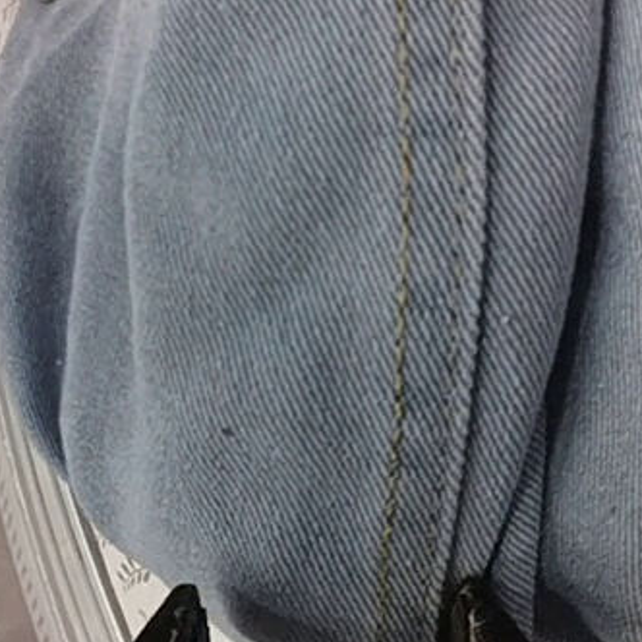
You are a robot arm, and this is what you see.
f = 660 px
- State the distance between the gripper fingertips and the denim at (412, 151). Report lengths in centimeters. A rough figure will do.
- 7 centimeters
